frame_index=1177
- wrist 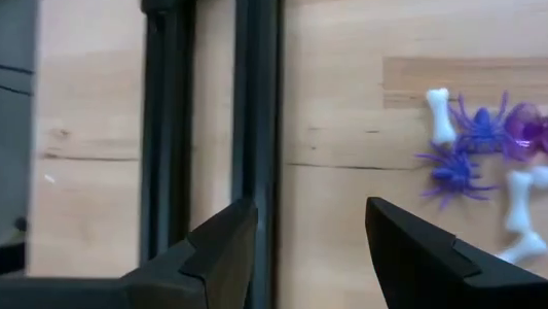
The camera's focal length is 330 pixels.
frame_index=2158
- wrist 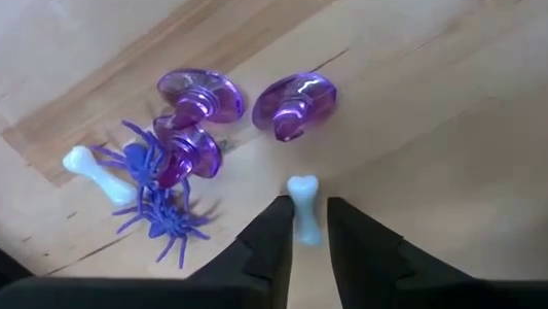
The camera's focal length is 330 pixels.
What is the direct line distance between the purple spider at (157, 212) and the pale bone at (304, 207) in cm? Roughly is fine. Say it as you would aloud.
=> Five centimetres
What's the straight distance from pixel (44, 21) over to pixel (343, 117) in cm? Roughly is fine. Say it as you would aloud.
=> Eight centimetres
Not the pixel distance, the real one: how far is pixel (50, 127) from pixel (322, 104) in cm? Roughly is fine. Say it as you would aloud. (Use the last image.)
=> Eight centimetres
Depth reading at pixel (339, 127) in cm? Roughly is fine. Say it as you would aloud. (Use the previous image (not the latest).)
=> Seventeen centimetres
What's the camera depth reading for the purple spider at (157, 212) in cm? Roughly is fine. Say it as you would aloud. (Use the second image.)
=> Eleven centimetres
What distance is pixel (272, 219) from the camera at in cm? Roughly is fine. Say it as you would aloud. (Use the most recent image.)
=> Eight centimetres
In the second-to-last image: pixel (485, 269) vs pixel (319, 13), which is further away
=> Pixel (319, 13)
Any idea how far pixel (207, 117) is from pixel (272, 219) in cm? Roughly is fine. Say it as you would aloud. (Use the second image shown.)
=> Three centimetres
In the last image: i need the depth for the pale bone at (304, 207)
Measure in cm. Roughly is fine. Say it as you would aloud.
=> Ten centimetres
